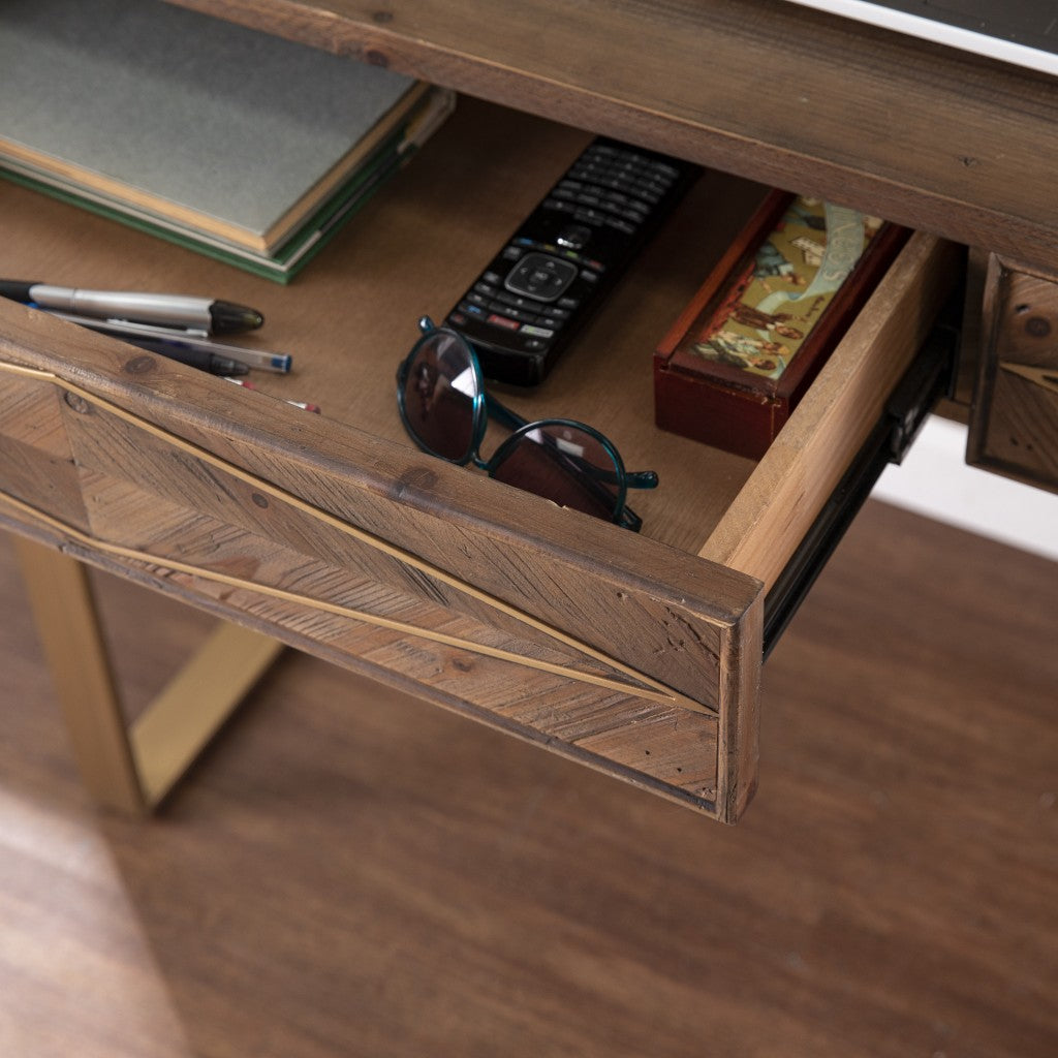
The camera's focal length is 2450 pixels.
the red lacquered box at (768,319) z-depth:
1.173 m
measured distance the eyeglass lens at (441,396) to the eyeglasses at (530,445):
0.054 m
measured distance the red lacquered box at (768,319) to the black pen at (185,342):
0.288 m
range to the black remote control at (566,258):
1.236 m
the eyeglasses at (530,445) camera depth:
1.154 m
the black remote control at (566,258) → the spot at pixel (98,407) length:
0.264 m
the eyeglass lens at (441,396) distance from lens:
1.177 m
distance to the spot at pixel (45,7) minus distance to the spot at pixel (726,279):
0.208 m
